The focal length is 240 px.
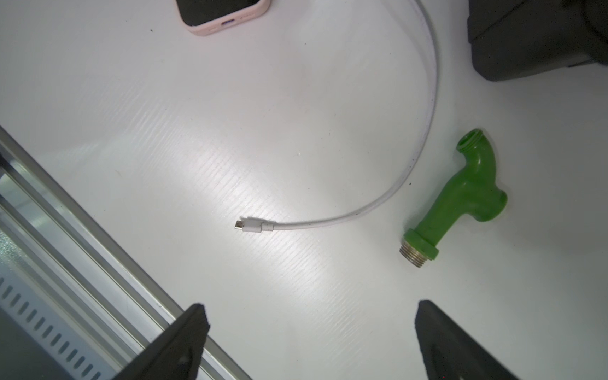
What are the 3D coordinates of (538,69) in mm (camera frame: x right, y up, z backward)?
(140, 67, -135)

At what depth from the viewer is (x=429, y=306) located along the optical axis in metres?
0.09

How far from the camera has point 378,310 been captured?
0.710 feet

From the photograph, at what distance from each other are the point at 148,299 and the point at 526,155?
35.6 cm

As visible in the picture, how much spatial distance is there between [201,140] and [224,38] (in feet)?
0.27

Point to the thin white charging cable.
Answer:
[434,84]

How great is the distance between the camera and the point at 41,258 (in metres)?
0.24

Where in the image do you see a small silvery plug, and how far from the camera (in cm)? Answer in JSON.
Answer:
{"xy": [238, 224], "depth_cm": 21.7}

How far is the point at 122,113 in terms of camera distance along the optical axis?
214 millimetres

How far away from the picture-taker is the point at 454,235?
199mm

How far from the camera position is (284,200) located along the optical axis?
0.687 feet

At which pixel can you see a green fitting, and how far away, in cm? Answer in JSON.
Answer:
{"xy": [461, 193], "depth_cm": 17.6}

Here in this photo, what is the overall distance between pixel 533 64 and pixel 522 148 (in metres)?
0.08

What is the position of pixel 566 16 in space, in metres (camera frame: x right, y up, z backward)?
(0.104, 0.064, -0.089)

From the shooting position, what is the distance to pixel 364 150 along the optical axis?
7.69 inches

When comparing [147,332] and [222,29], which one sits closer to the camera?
[222,29]

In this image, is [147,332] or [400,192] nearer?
[400,192]

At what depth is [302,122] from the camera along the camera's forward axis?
0.20m

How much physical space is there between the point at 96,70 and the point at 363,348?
0.34 meters

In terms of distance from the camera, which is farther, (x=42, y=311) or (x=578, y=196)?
(x=42, y=311)
